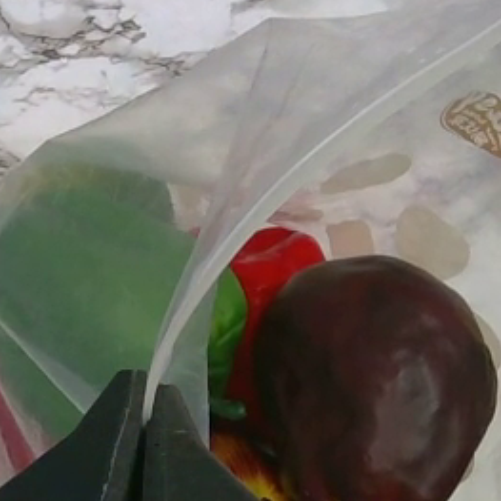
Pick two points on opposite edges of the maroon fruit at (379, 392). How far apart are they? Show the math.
True span ≈ 6.4 cm
Edge pixels: (269, 424), (493, 360)
Span in the image = √((493 - 269)² + (424 - 360)²) = 233 px
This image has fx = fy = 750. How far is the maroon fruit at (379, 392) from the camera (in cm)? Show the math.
Depth = focal length × true span / span in the image = 750 × 6.4 / 233 = 20.6 cm
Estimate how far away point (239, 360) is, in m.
0.231
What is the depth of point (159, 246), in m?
0.206
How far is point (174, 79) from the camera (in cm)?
36.0
